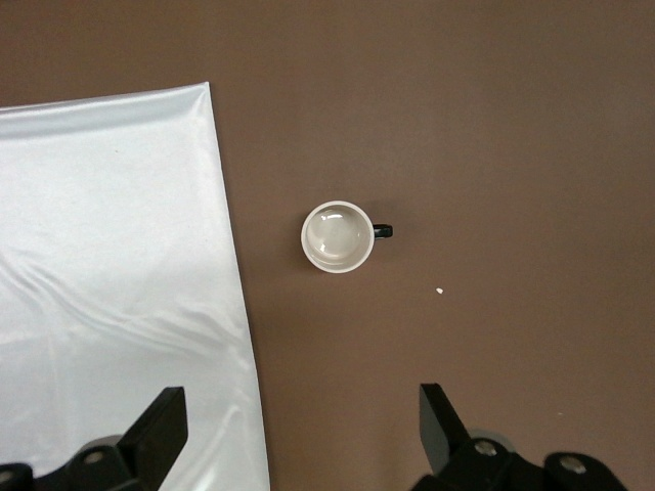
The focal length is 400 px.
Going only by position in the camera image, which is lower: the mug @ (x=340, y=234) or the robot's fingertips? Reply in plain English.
In the camera image, the robot's fingertips appear lower than the mug @ (x=340, y=234).

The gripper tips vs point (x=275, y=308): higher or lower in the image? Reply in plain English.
In the image, the gripper tips appear lower than point (x=275, y=308).

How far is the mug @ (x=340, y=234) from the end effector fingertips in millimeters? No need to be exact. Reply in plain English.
Straight-line range from the fingertips to the mug @ (x=340, y=234): 443mm.

